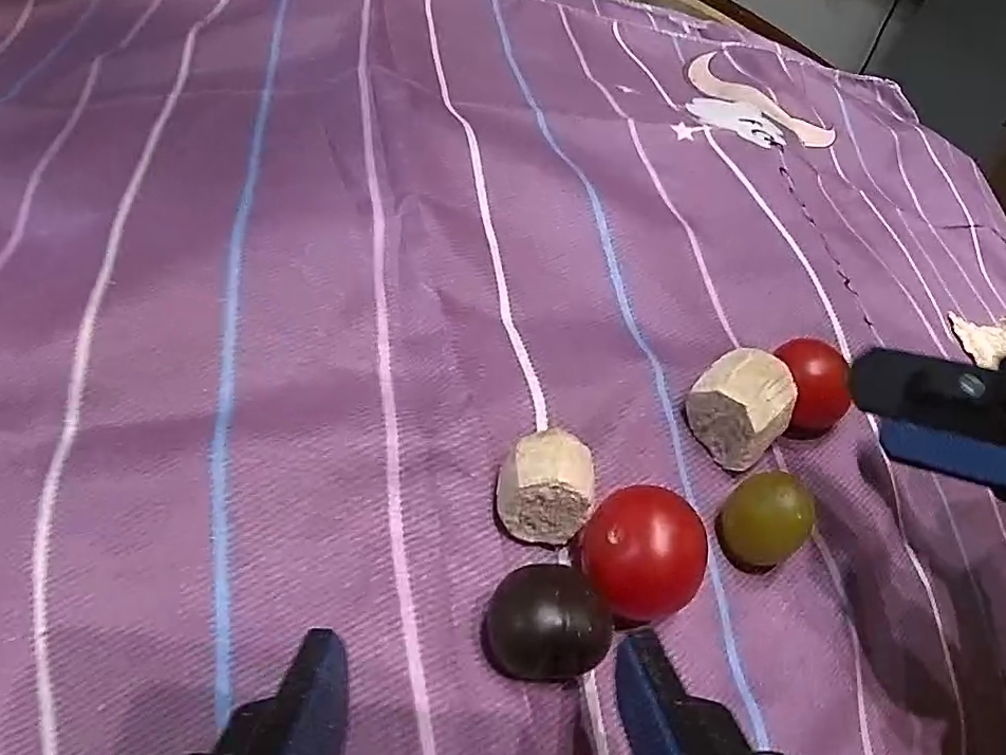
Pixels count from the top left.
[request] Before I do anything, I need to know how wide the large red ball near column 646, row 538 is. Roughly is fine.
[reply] 3 cm
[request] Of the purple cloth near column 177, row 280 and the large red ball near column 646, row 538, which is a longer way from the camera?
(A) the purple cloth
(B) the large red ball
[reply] (A)
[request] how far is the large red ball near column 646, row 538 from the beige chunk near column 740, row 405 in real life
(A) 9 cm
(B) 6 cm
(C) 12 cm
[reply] (B)
